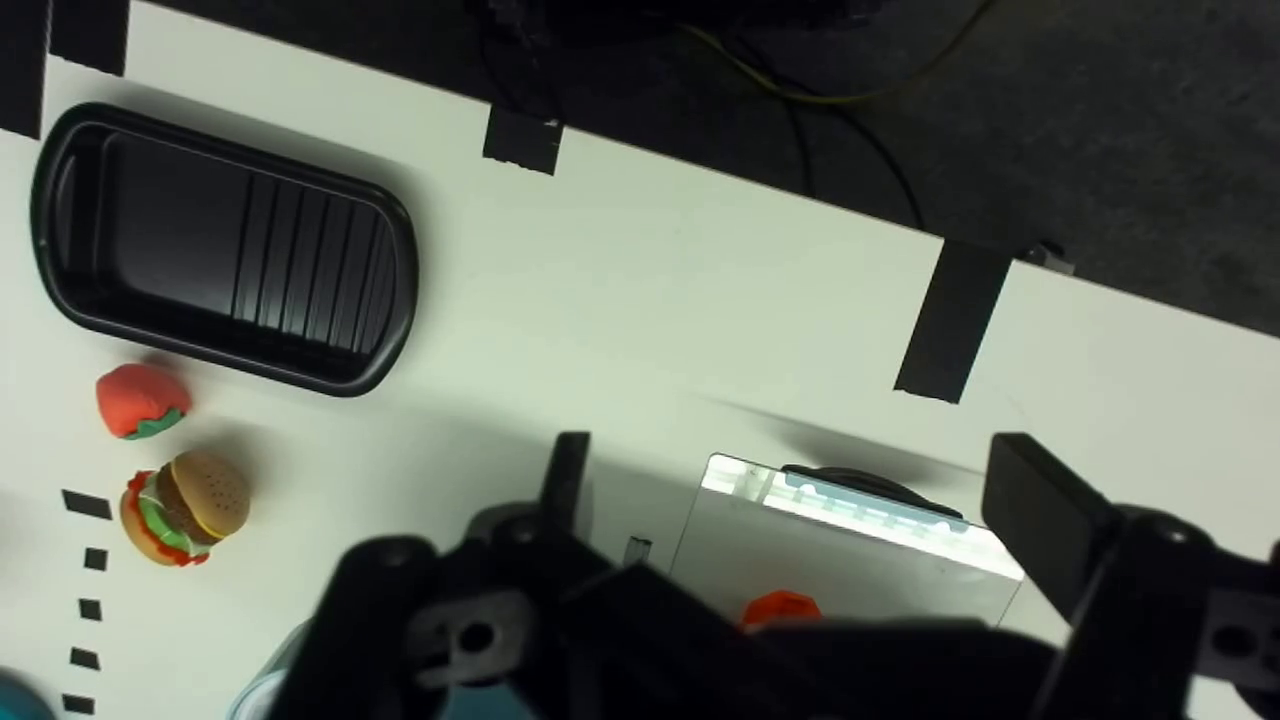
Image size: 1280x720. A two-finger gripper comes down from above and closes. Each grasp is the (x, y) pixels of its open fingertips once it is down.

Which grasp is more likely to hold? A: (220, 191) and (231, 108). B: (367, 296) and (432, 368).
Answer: A

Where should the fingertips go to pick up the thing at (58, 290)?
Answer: [[194, 303], [194, 362]]

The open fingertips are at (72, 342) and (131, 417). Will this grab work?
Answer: No

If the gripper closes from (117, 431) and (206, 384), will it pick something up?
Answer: Yes

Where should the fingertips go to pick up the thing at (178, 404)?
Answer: [[100, 366], [196, 423]]

